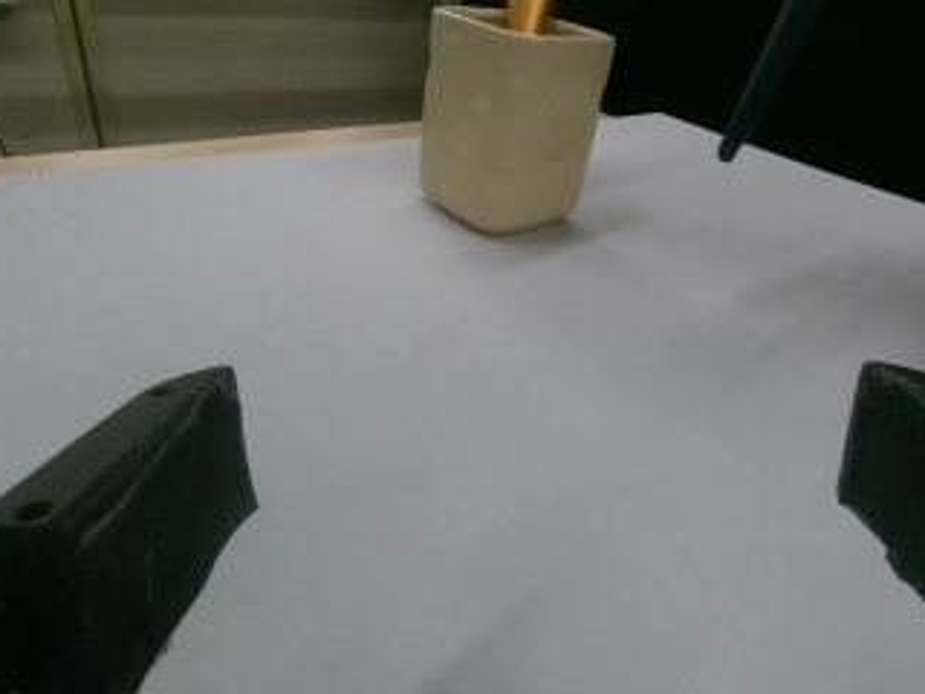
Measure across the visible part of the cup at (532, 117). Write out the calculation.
Real size ≈ 9.8 cm
Edge pixels: (422, 107), (595, 124)
Size in the image = √((595 - 422)² + (124 - 107)²) = 174 px
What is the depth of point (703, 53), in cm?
108.0
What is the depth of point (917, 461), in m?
0.076
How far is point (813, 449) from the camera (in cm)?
24.4
